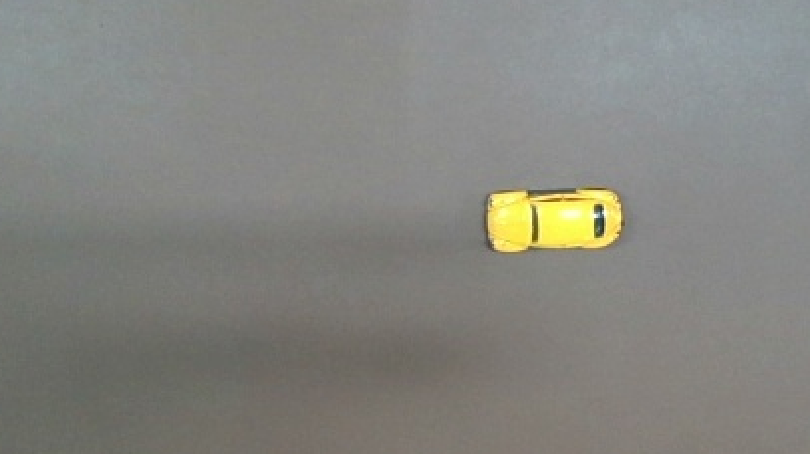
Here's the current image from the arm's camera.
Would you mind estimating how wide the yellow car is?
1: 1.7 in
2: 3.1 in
1: 1.7 in
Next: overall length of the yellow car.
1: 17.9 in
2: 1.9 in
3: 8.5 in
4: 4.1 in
4: 4.1 in
